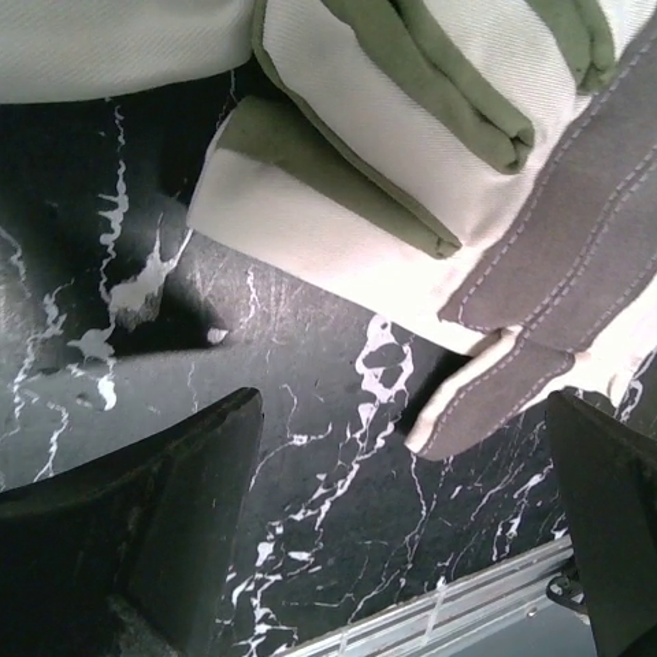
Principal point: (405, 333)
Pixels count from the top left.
Input: Express the glove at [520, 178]'s location in a fingertip-centered frame whose axes match the camera (x right, y down, z forward). Units: mm.
Output: (36, -66, 16)
